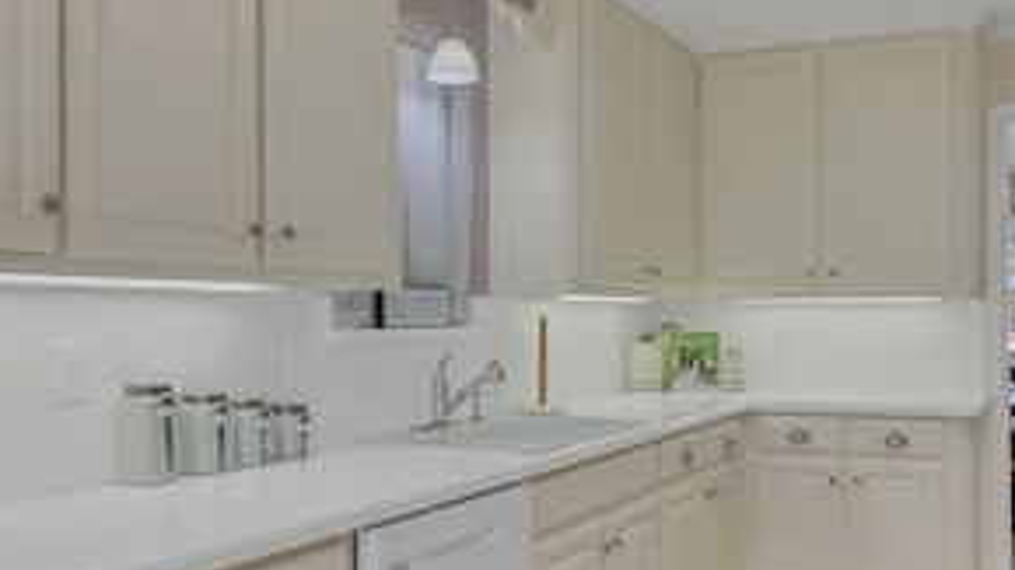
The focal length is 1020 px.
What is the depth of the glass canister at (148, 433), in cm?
202.3
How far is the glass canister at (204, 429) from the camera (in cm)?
214.6
